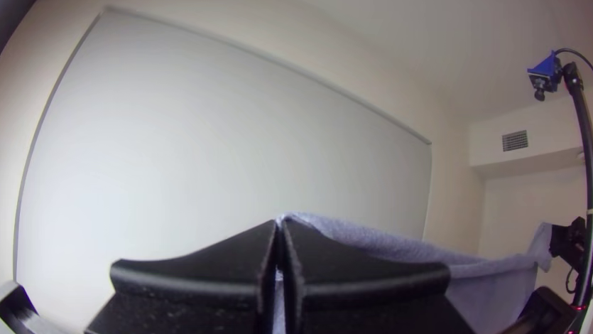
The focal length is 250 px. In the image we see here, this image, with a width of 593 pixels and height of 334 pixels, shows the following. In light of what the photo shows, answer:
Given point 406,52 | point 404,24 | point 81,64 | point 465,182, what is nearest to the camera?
point 81,64

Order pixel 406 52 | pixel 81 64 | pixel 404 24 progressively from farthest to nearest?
1. pixel 406 52
2. pixel 404 24
3. pixel 81 64

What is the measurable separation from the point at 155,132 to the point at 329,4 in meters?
0.921

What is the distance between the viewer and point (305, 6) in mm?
967

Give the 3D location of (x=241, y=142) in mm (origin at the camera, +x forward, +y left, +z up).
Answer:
(846, 195, 86)

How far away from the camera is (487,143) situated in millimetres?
1480

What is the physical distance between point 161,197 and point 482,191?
84.88 inches

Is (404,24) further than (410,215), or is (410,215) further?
(410,215)

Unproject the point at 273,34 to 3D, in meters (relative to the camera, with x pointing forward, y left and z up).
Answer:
(0.918, 0.087, 0.555)

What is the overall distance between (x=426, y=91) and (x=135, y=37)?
1564 mm

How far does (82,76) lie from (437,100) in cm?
190.9

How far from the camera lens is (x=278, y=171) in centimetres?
88.7

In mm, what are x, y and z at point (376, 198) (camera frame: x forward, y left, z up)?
(1053, -357, -141)

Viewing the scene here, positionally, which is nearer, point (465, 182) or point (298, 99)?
point (298, 99)

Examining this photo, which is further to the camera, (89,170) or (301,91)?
(301,91)

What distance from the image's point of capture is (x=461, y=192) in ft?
4.622

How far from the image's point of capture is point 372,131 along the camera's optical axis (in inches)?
43.10

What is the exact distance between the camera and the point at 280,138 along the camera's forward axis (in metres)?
0.906

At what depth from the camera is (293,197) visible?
0.897 metres

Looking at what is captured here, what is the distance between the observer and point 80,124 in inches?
24.14

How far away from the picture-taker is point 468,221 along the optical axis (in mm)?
1422

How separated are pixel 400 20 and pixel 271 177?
0.947m

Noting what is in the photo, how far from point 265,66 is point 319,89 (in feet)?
0.825
